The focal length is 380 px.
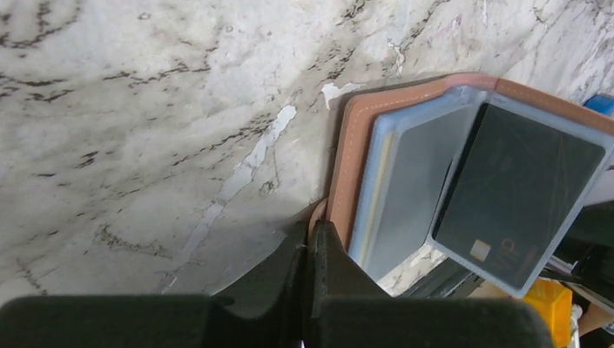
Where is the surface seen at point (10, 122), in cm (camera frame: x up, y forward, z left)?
(1.0, 7.4, 5.5)

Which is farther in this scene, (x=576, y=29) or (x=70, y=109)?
(x=576, y=29)

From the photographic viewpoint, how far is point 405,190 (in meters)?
0.165

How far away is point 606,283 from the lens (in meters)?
0.358

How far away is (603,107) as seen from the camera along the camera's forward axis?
36.6 centimetres

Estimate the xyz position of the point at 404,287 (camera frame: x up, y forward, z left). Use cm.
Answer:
(-8.4, 27.4, -7.3)

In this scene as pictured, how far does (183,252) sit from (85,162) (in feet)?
0.139

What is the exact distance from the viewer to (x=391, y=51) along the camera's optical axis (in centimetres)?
13.5

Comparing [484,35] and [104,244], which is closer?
[104,244]

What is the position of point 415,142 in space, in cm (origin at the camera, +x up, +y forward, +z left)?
(1.3, 15.1, -4.4)

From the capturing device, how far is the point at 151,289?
11.5 cm

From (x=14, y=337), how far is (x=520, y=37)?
0.765ft

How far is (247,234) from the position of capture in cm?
13.2

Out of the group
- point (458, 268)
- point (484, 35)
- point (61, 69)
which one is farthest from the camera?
point (458, 268)

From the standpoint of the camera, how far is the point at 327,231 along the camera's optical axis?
128mm

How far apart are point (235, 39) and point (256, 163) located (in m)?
0.039

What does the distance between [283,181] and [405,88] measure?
5.9 cm

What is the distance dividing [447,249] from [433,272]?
0.102 metres

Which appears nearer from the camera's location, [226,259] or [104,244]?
[104,244]

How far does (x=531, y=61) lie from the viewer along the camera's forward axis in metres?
0.223

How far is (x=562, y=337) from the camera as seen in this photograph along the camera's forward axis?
694 millimetres

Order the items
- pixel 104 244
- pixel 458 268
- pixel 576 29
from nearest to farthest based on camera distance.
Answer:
pixel 104 244 < pixel 576 29 < pixel 458 268

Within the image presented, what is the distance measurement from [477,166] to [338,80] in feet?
0.335
